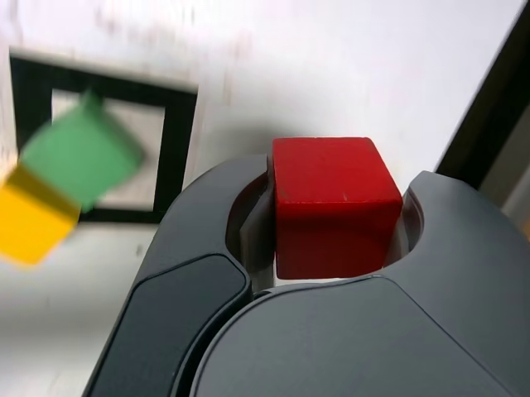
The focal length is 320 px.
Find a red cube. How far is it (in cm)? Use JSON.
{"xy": [337, 193], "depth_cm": 9.8}
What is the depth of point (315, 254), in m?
0.11
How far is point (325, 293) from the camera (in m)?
0.06
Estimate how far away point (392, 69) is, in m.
0.24
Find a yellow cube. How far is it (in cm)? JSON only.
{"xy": [37, 217], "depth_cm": 17.5}
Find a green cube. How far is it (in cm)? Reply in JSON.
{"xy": [84, 153], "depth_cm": 17.8}
